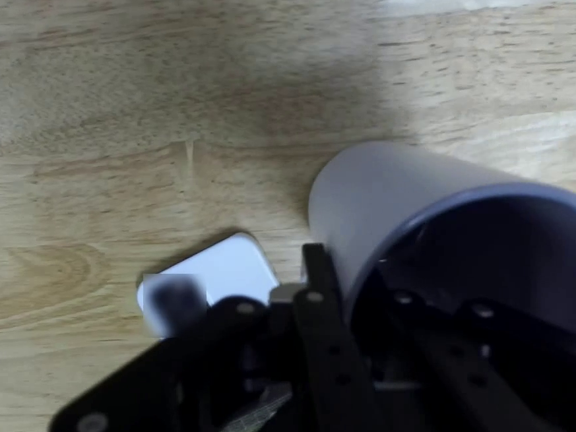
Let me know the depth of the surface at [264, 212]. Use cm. It's 25.9 centimeters away.
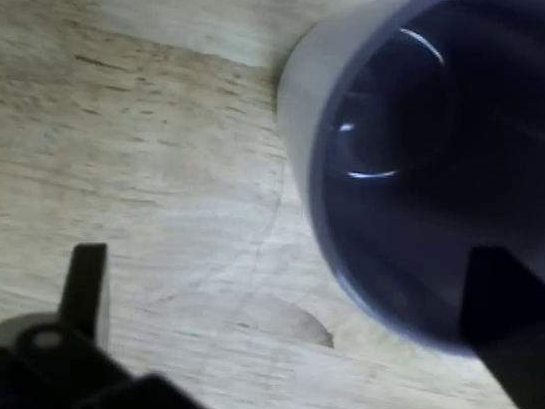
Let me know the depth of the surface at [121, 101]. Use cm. It's 27.3 centimeters away.
